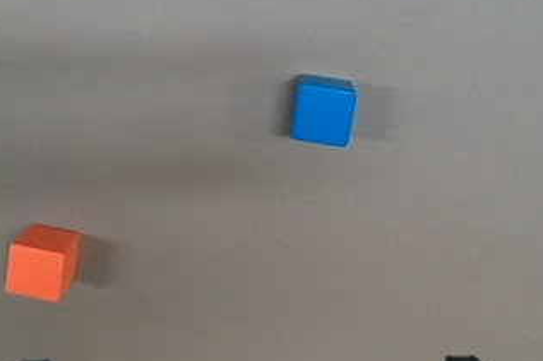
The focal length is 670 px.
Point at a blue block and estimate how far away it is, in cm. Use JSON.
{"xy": [326, 103], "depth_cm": 56.1}
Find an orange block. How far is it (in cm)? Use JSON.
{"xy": [43, 254], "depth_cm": 59.6}
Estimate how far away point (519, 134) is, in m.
0.62
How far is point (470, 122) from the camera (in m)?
0.61
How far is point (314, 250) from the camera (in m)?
0.65
